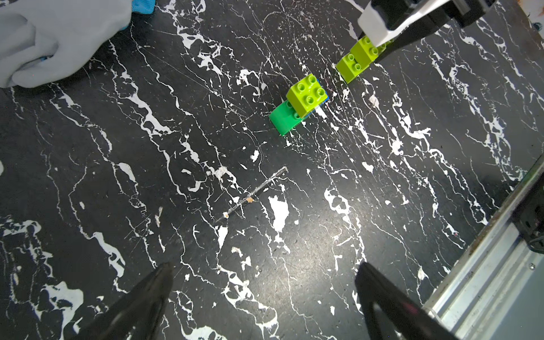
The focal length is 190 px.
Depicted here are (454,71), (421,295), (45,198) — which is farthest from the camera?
(454,71)

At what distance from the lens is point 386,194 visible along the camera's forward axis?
10.74 inches

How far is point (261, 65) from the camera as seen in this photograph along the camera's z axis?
0.869 feet

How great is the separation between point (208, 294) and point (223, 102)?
8.55 inches

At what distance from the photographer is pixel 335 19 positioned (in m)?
0.297

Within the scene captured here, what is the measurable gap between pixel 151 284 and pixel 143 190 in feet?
0.551

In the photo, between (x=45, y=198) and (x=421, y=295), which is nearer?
(x=45, y=198)

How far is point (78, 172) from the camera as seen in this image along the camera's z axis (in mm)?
208

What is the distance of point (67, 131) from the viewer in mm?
212

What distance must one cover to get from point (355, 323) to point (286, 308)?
0.308 feet

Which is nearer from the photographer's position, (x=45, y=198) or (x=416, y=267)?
(x=45, y=198)

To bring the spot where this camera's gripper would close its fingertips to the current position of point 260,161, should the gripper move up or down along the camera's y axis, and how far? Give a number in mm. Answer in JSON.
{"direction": "up", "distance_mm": 57}

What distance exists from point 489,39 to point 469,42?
0.051m

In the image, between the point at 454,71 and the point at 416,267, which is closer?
the point at 416,267

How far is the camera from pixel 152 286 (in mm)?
79

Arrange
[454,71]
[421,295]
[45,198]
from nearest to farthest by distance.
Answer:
[45,198] → [421,295] → [454,71]

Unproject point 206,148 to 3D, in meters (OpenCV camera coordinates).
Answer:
(-0.074, -0.021, 0.236)

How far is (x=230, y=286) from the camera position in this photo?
220 mm

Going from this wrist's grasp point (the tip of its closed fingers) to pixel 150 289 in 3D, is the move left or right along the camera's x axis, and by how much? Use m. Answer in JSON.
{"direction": "left", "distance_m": 0.047}

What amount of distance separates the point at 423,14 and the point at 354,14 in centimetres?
19.7

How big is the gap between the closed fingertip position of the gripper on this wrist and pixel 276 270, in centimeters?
15.3

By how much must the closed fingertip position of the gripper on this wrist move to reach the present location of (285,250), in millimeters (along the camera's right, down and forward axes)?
(24, 47, 142)

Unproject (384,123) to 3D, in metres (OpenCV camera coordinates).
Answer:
(0.179, -0.062, 0.288)

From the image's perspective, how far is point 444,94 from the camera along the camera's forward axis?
1.042ft

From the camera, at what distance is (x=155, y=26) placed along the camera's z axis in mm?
245

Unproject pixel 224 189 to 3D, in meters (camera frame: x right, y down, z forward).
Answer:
(-0.051, 0.026, 0.234)

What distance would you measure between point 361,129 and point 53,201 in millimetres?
383
